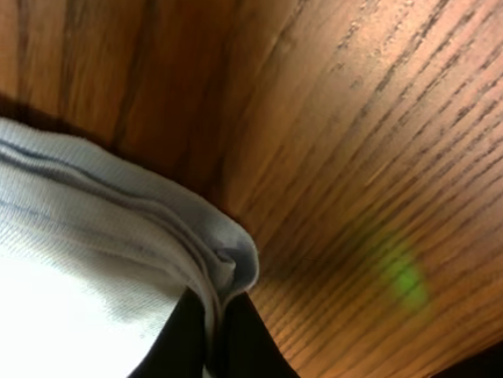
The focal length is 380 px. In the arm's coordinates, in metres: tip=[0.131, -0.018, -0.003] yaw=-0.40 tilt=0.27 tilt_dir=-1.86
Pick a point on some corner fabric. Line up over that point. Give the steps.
Corner fabric: at (29, 249)
Spot straight below the gripper: (212, 279)
Gap right in the picture ~ -0.043 m
Gap up in the picture ~ 0.015 m
Picture right, in the arm's axes = (cos(yaw), sin(yaw)) = (cos(-0.40), sin(-0.40)) = (0.921, -0.389)
Picture up, in the arm's axes = (-sin(yaw), cos(yaw)) = (0.389, 0.921)
Move = gap right * picture right + gap up * picture up = -0.043 * (0.921, -0.389) + 0.015 * (0.389, 0.921) = (-0.034, 0.031) m
Goal = tip + move = (0.131, -0.018) + (-0.034, 0.031) = (0.097, 0.013) m
Length of the move = sqrt((-0.034)**2 + 0.031**2) = 0.046 m
Already lined up (within 0.02 m)? 0.046 >= 0.02, so no
